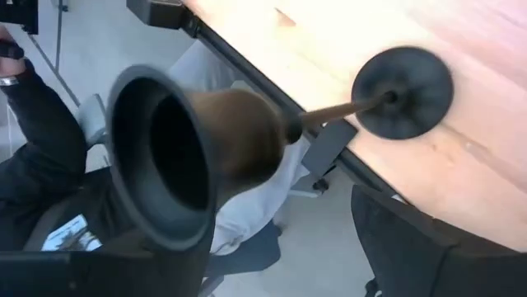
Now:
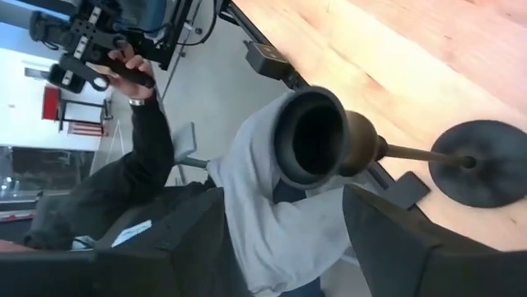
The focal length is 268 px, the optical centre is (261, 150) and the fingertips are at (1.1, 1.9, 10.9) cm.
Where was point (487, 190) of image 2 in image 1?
[409, 121]
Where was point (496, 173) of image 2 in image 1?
[416, 104]
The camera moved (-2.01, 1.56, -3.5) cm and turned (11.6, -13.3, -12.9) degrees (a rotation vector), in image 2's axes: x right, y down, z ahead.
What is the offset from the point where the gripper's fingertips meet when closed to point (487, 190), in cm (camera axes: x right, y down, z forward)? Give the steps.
In image 1: (409, 121)
Lens distortion: small
Corrected for the turn = (409, 121) rotated by (-11.6, 13.3, 12.9) degrees = (503, 223)
Disparity in y = 223 - 190 = 33 px
Pixels from centre = 223 - 150 = 73 px
Depth = (focal length * move down - pixels from centre * move ahead) / disparity = (268 * 1.56 - 73 * (-3.5)) / 33 = (418.08 - (-255.5)) / 33 = 673.58 / 33 = 20.4 cm
Right of the camera: about 17.4 cm
Down from the camera: about 3.0 cm
Offset = (right, down, depth) - fingertips = (17.4, 3.0, 20.4) - (1.1, 1.9, 10.9) = (16.3, 1.1, 9.5) cm
Would the fingertips close on that exact spot? no
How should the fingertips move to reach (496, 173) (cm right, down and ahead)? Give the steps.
In image 1: (416, 104)
Lens distortion: small
Corrected for the turn = (416, 104) rotated by (-11.6, 13.3, 12.9) degrees = (515, 205)
Disparity in y = 205 - 173 = 32 px
Pixels from centre = 205 - 150 = 55 px
Depth = (focal length * move down - pixels from centre * move ahead) / disparity = (268 * 1.56 - 55 * (-3.5)) / 32 = (418.08 - (-192.5)) / 32 = 610.58 / 32 = 19.1 cm
Right of the camera: about 16.9 cm
Down from the camera: about 1.6 cm
Offset = (right, down, depth) - fingertips = (16.9, 1.6, 19.1) - (1.1, 1.9, 10.9) = (15.8, -0.3, 8.2) cm
Would the fingertips close on that exact spot? no
